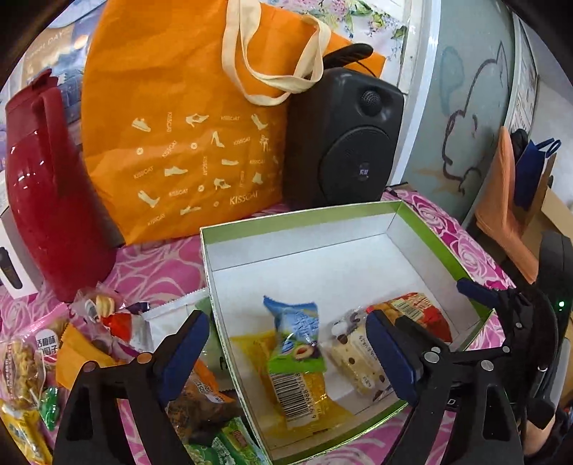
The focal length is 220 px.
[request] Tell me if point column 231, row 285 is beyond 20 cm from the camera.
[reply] Yes.
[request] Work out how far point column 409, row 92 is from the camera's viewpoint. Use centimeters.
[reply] Close to 32 cm.
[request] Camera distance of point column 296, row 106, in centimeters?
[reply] The depth is 24 cm.
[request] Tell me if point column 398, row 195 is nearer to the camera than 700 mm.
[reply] Yes.
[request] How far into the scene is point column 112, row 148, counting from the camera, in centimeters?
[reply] It's 15 cm away.
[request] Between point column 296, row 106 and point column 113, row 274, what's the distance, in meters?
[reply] Straight line: 0.33 m.
